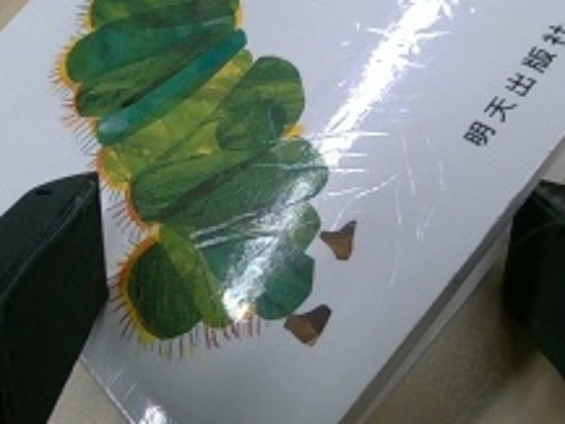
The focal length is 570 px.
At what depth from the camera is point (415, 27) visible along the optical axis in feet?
0.32

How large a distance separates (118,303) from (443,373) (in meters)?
0.06

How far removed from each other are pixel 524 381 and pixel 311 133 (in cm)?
5.7

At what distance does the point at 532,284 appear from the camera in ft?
0.28

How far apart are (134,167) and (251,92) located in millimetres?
25

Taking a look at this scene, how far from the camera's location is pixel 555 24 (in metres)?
0.09

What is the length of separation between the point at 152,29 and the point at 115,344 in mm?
67

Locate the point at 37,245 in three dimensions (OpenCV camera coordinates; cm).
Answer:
(-3.1, 0.4, 7.1)

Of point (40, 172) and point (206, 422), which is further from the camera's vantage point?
point (40, 172)

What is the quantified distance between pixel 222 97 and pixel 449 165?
0.04 meters

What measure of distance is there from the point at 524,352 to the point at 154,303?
0.07 meters

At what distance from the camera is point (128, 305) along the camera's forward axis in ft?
0.30

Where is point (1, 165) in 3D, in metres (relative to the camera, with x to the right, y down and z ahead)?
(-0.060, -0.010, 0.117)

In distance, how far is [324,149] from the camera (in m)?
0.09

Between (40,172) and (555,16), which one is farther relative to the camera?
(40,172)

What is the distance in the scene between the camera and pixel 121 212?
9.9 cm

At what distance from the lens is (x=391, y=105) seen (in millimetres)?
93

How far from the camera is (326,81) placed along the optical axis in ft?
0.32

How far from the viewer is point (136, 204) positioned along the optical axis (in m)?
0.10

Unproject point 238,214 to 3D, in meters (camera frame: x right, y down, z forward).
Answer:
(-0.007, 0.000, 0.092)
